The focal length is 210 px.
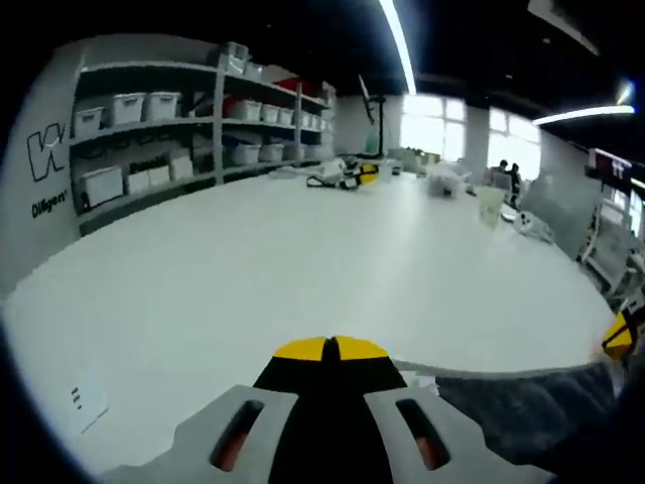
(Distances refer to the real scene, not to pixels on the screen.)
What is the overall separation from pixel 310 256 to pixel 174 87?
8.874ft

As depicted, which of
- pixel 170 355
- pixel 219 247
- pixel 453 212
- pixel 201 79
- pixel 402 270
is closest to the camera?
pixel 170 355

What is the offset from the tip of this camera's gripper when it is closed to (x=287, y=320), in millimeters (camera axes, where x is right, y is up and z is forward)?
(-29, -15, 42)

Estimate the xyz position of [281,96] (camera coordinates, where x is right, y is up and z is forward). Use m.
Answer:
(-0.685, 2.229, 2.699)

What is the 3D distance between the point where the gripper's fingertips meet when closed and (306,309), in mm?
58

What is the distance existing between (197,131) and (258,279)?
274.8 centimetres

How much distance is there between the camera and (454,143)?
163.02 inches

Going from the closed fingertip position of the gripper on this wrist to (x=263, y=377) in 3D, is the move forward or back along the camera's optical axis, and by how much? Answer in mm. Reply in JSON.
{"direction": "back", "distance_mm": 58}

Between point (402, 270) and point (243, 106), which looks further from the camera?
point (243, 106)

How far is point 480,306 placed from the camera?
0.566 feet

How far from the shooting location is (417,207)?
520mm

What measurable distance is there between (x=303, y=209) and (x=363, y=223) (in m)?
0.142

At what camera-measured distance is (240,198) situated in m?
0.551

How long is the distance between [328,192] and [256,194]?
213mm

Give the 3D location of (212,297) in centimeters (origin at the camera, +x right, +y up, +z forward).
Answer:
(-11.2, -5.6, 18.3)

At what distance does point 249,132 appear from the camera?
114.65 inches

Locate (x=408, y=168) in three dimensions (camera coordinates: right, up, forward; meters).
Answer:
(0.991, 0.866, 2.334)

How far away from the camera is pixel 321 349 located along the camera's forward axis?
0.295 ft

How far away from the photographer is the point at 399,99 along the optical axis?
4400 millimetres

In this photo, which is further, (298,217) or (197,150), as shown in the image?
(197,150)

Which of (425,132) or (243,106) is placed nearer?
(243,106)

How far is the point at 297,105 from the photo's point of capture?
9.136ft

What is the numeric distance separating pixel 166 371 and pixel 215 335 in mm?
54

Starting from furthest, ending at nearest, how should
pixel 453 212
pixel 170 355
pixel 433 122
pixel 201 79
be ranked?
pixel 433 122 > pixel 201 79 > pixel 453 212 > pixel 170 355

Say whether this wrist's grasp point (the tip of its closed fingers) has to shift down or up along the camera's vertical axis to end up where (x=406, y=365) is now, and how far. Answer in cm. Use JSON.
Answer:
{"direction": "down", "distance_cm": 3.6}

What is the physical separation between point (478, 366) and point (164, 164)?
2706 mm

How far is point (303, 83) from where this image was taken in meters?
3.697
